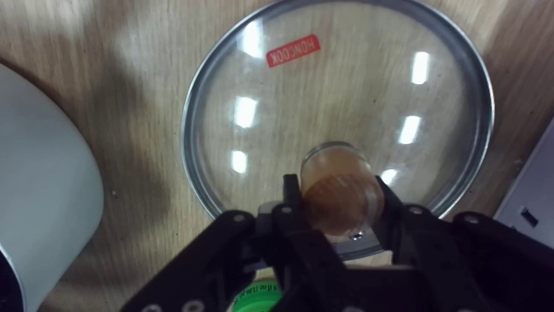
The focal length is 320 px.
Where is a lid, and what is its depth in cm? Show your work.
Pixel: (358, 73)
Opposite edges: (184, 108), (493, 107)
Apparent size = sqrt((493 - 184)**2 + (108 - 107)**2) = 309 px
True size ~ 17.2 cm
Depth = focal length * true size / apparent size = 320 * 17.2 / 309 = 17.8 cm
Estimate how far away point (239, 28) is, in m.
0.165
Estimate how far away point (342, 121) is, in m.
0.186
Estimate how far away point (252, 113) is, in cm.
18.7
